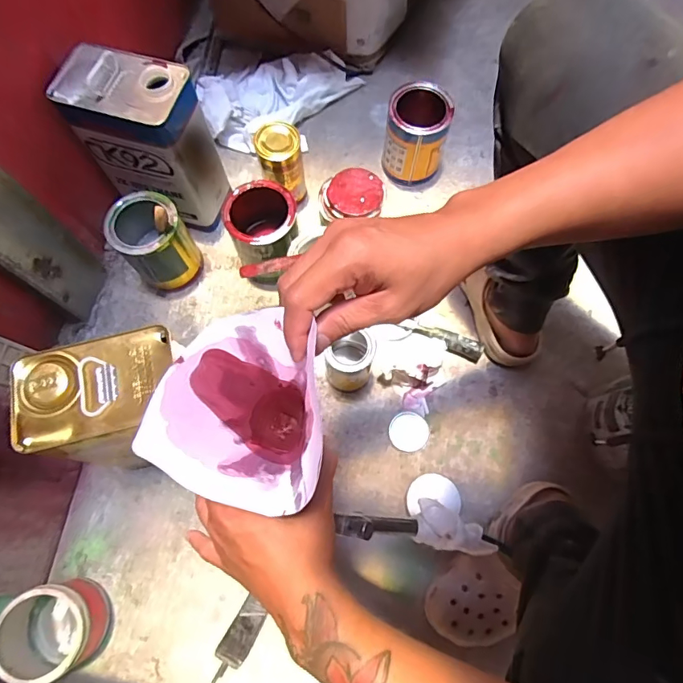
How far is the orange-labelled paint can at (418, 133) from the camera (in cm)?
79.9
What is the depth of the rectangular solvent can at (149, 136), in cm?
69.9
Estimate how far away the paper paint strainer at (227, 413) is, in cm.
30.8
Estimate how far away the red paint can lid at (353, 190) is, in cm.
70.1
